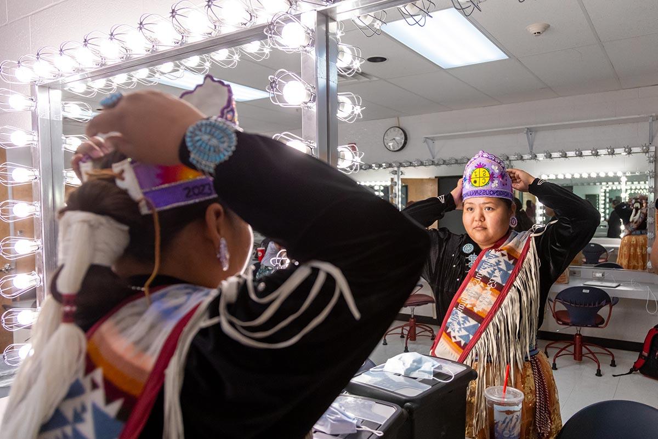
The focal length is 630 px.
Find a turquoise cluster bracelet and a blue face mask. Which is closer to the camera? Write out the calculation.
Turquoise cluster bracelet: at (210, 142), depth: about 81.8 cm
Blue face mask: at (414, 366), depth: about 133.4 cm
Comparison: 81.8 < 133.4
Answer: turquoise cluster bracelet
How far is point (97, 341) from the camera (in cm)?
82.4
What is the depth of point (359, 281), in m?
0.82
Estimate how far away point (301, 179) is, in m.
0.82
